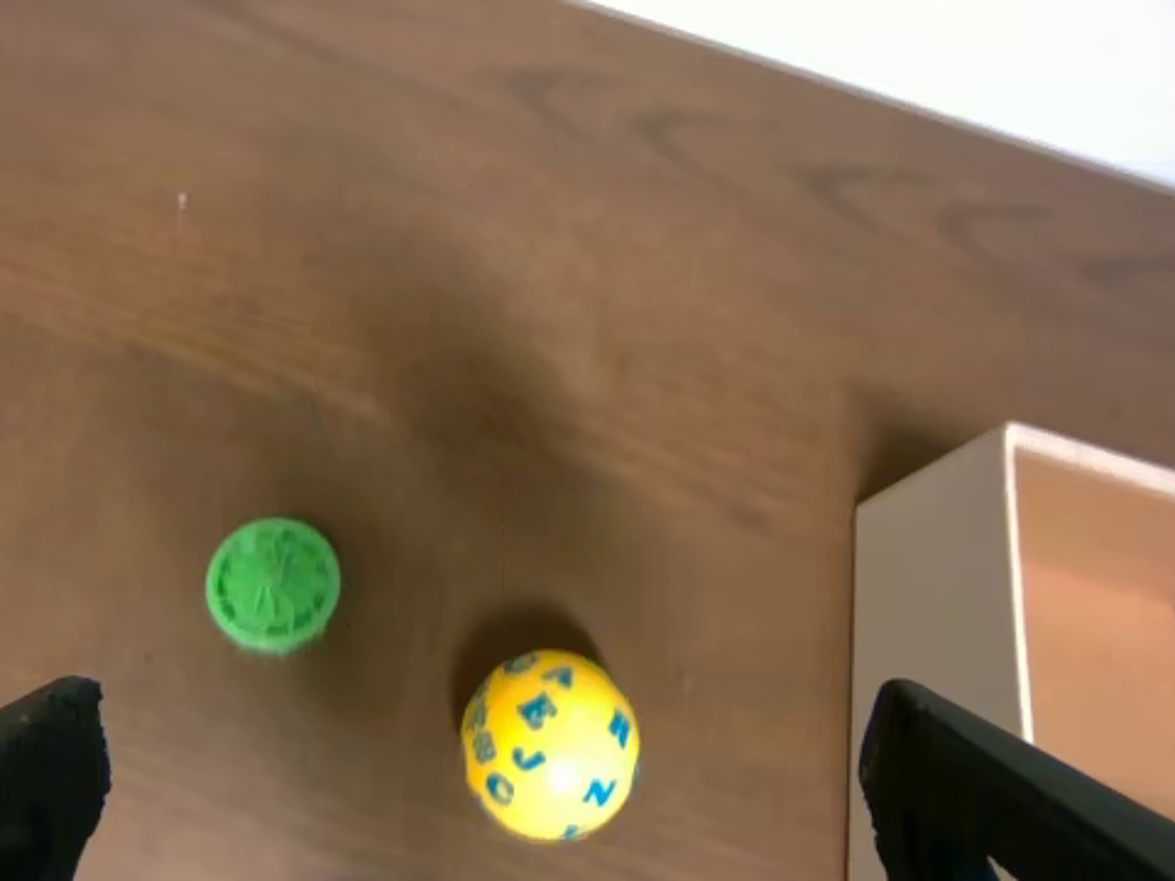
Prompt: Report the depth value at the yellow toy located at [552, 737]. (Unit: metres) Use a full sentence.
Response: The camera sees the yellow toy located at [552, 737] at a depth of 0.269m.

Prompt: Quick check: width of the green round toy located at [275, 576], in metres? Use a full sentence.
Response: The estimated width of the green round toy located at [275, 576] is 0.051m.

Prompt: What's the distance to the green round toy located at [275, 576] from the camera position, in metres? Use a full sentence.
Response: The z-distance from the camera to the green round toy located at [275, 576] is 0.314m.

